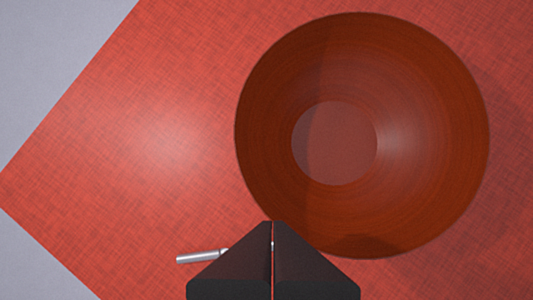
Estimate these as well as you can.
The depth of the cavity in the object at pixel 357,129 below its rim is 9.1 cm.
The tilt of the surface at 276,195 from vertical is 31 deg.
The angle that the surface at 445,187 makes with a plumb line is 22 deg.
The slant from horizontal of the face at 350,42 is 66 deg.
